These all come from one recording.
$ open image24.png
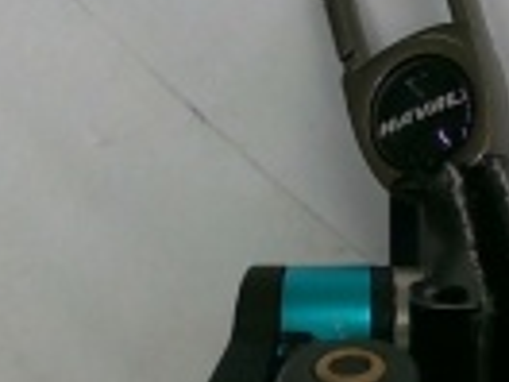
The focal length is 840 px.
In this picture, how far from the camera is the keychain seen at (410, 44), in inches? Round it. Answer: 4 in
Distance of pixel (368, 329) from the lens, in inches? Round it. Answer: 3 in
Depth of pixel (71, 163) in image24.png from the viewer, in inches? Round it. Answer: 5 in
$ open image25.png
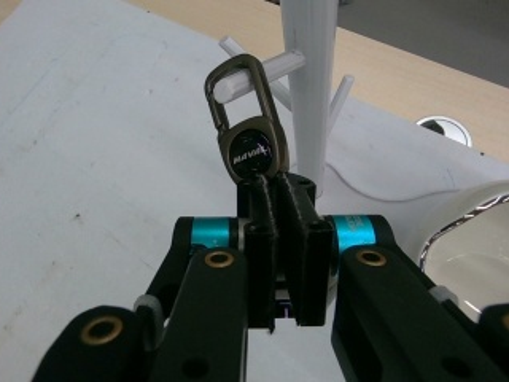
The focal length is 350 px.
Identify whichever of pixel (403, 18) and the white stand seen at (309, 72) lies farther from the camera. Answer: pixel (403, 18)
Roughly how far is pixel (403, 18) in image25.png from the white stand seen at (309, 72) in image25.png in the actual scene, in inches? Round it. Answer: 49 in
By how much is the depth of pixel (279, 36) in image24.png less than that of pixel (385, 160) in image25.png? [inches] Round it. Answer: 7 in
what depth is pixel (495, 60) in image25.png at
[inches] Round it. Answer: 42 in
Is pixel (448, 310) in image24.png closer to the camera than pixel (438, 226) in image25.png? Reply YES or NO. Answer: YES
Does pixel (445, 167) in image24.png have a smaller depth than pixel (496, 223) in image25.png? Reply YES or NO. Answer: YES
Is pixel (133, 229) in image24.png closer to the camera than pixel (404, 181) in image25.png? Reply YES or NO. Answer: YES
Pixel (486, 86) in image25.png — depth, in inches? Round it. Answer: 14 in
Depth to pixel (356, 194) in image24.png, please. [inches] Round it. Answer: 5 in
